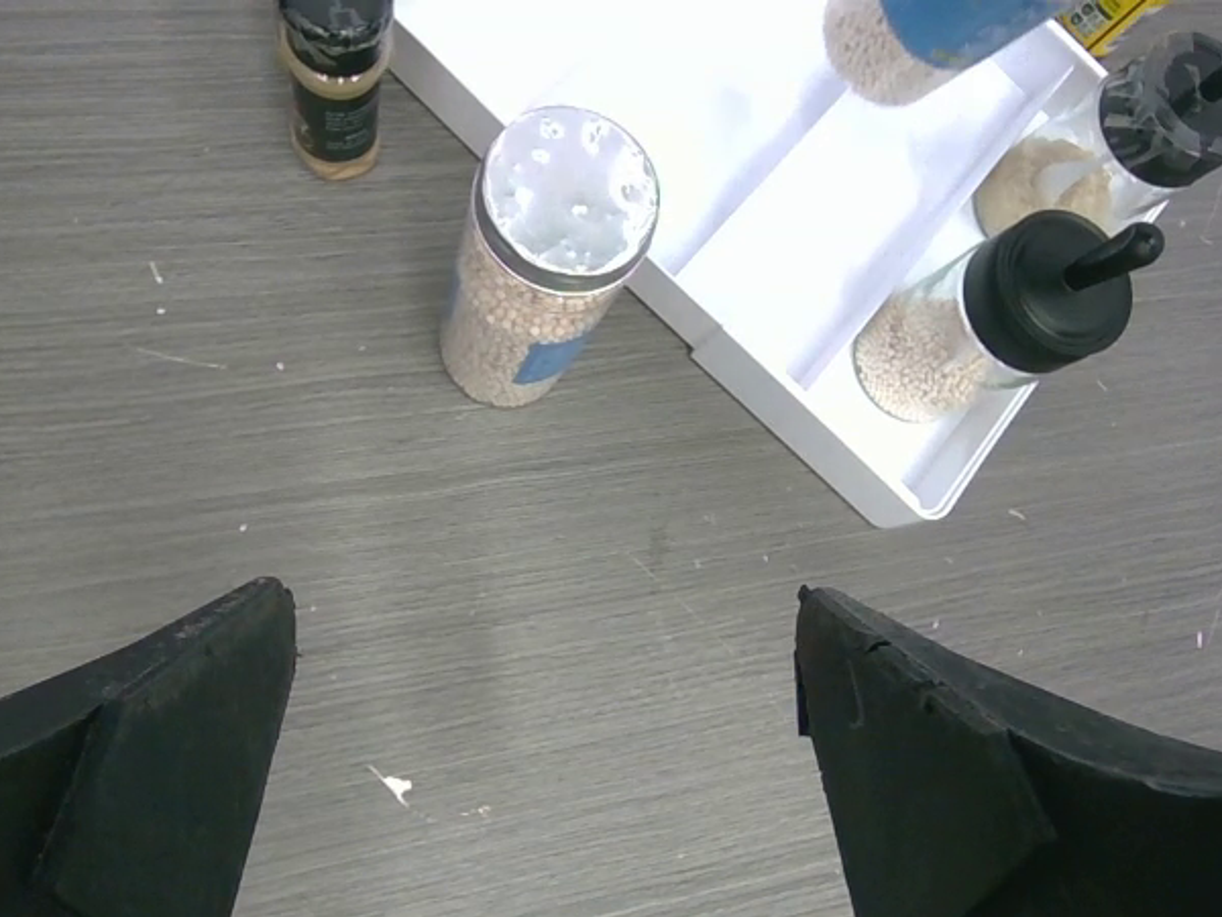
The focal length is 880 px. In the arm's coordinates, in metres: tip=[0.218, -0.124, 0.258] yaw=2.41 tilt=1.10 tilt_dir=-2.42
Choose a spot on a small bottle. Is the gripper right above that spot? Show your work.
Small bottle: at (1023, 306)
Spot straight below the gripper: (424, 651)
Error right in the image ≈ 0.217 m
Error up in the image ≈ 0.129 m
Image right, in the arm's axes = (cos(yaw), sin(yaw)) = (cos(2.41), sin(2.41)) = (-0.744, 0.668)
Image up, in the arm's axes = (-sin(yaw), cos(yaw)) = (-0.668, -0.744)
Move = error right × image right + error up × image up = 0.217 × (-0.744, 0.668) + 0.129 × (-0.668, -0.744) = (-0.248, 0.049) m
Target = tip + move = (0.218, -0.124) + (-0.248, 0.049) = (-0.030, -0.075) m
Distance to move = √((-0.248)² + 0.049²) = 0.253 m
Lined up (within 0.02 m)? 0.253 ≥ 0.02, so no
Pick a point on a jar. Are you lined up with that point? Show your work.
Jar: at (567, 188)
Spot straight below the gripper: (424, 651)
Error right in the image ≈ 0.026 m
Error up in the image ≈ 0.133 m
Image right, in the arm's axes = (cos(yaw), sin(yaw)) = (cos(2.41), sin(2.41)) = (-0.744, 0.668)
Image up, in the arm's axes = (-sin(yaw), cos(yaw)) = (-0.668, -0.744)
Move = error right × image right + error up × image up = 0.026 × (-0.744, 0.668) + 0.133 × (-0.668, -0.744) = (-0.108, -0.082) m
Target = tip + move = (0.218, -0.124) + (-0.108, -0.082) = (0.110, -0.206) m
Distance to move = √((-0.108)² + (-0.082)²) = 0.136 m
Lined up (within 0.02 m)? 0.136 ≥ 0.02, so no
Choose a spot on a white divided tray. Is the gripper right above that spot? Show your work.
White divided tray: at (819, 182)
Spot straight below the gripper: (424, 651)
Error right in the image ≈ 0.196 m
Error up in the image ≈ 0.242 m
Image right, in the arm's axes = (cos(yaw), sin(yaw)) = (cos(2.41), sin(2.41)) = (-0.744, 0.668)
Image up, in the arm's axes = (-sin(yaw), cos(yaw)) = (-0.668, -0.744)
Move = error right × image right + error up × image up = 0.196 × (-0.744, 0.668) + 0.242 × (-0.668, -0.744) = (-0.307, -0.049) m
Target = tip + move = (0.218, -0.124) + (-0.307, -0.049) = (-0.089, -0.173) m
Distance to move = √((-0.307)² + (-0.049)²) = 0.311 m
Lined up (within 0.02 m)? 0.311 ≥ 0.02, so no
